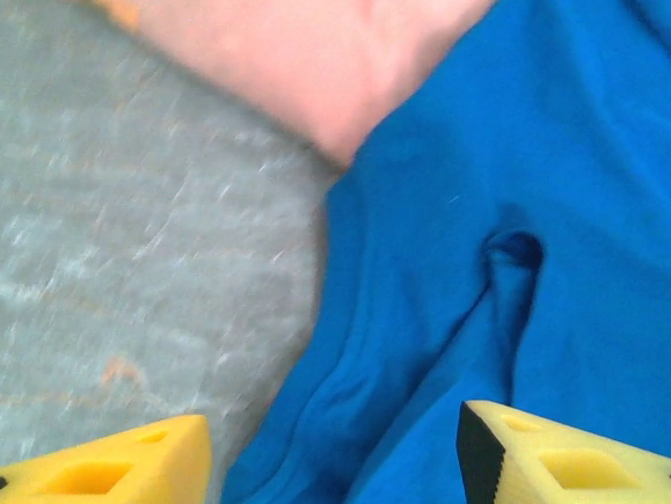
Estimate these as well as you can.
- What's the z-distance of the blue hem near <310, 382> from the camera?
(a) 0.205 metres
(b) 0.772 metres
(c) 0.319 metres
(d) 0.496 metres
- a
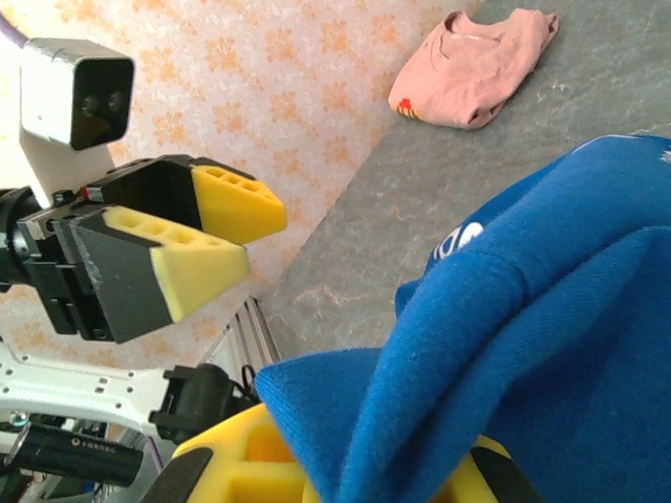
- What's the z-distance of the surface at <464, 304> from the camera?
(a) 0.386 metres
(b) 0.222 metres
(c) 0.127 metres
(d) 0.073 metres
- d
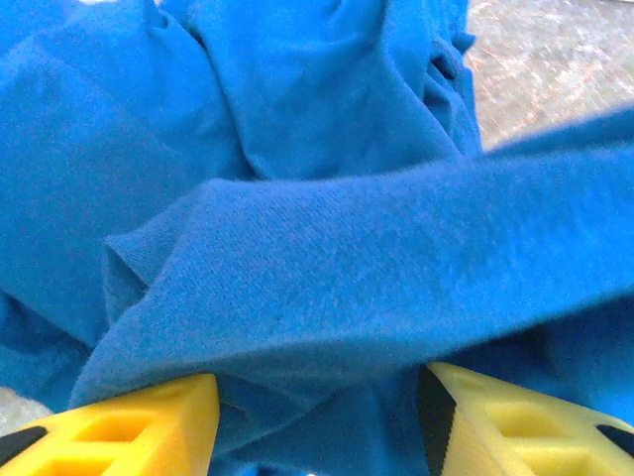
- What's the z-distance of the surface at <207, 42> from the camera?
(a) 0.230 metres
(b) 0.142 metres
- a
